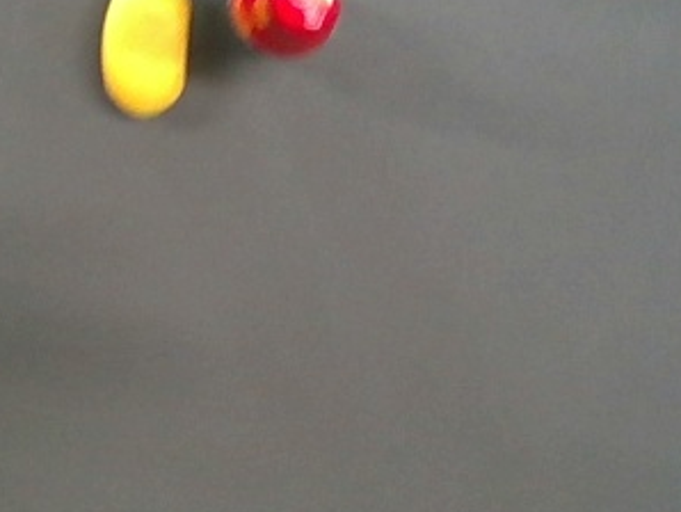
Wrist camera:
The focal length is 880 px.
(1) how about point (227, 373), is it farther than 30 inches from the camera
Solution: No.
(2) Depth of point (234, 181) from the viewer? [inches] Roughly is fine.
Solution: Roughly 21 inches.
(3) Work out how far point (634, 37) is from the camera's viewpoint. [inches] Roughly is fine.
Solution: Roughly 22 inches.
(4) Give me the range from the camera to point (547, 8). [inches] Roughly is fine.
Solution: Roughly 21 inches.
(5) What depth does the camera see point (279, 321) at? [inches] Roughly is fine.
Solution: Roughly 22 inches.
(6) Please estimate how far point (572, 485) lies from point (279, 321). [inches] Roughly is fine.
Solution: Roughly 9 inches.
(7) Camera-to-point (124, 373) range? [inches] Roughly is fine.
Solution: Roughly 22 inches.
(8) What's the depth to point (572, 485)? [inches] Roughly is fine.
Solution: Roughly 25 inches.
